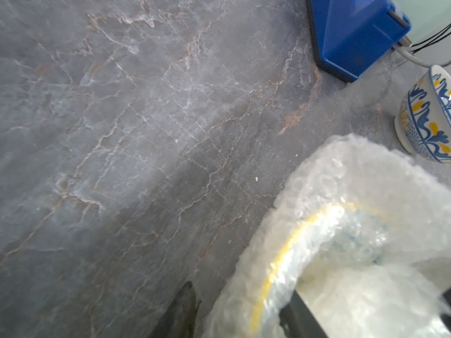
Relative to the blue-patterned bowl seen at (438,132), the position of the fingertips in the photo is lower.
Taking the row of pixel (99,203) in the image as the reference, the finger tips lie below it.
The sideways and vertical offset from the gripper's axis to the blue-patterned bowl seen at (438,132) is 8.4 inches to the right and 0.9 inches up.
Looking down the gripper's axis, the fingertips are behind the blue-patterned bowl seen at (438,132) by 5.8 inches.
